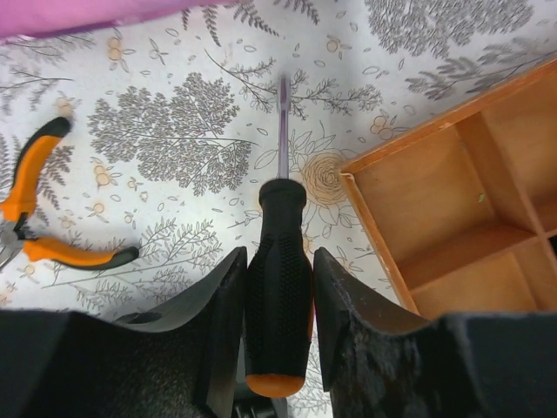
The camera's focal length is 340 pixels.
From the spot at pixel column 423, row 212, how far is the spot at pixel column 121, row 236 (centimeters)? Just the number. 23.5
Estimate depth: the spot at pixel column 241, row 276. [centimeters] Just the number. 12.7
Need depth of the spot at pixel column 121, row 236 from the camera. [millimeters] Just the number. 276
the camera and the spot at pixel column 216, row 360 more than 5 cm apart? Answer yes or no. Yes.
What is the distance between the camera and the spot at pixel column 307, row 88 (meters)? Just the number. 0.243
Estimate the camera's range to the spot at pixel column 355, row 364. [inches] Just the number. 2.6
